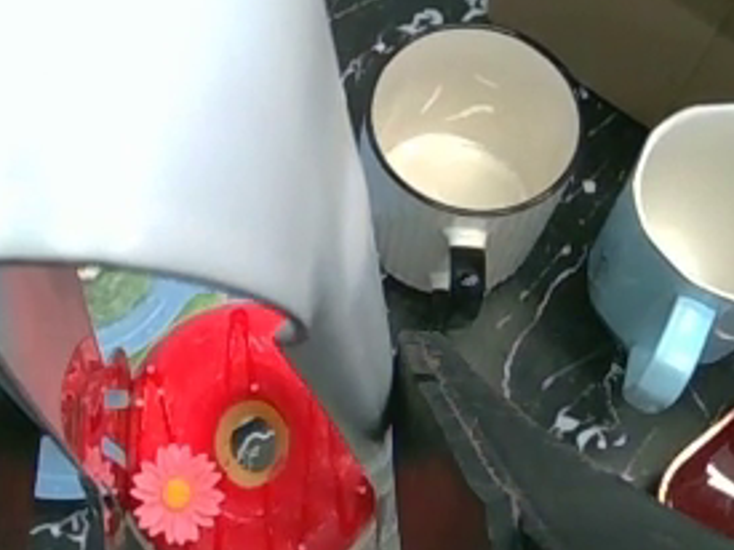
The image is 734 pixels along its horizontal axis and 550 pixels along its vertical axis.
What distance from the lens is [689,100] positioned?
1.733 feet

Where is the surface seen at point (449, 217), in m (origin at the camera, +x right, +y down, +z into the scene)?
(0.031, -0.023, 0.450)

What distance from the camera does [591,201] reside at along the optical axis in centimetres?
55.9

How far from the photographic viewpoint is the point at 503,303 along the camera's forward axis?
53.8 centimetres

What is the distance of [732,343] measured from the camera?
1.564 feet

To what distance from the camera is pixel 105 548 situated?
7.8 centimetres

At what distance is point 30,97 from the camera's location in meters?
0.077

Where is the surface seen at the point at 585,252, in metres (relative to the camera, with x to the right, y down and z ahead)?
(0.101, -0.011, 0.550)

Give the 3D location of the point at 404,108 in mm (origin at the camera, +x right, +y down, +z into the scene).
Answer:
(14, -67, 467)

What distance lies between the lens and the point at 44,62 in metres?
0.078

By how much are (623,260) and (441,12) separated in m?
0.196

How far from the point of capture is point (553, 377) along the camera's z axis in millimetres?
527

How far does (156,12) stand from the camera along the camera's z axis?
8.1 centimetres
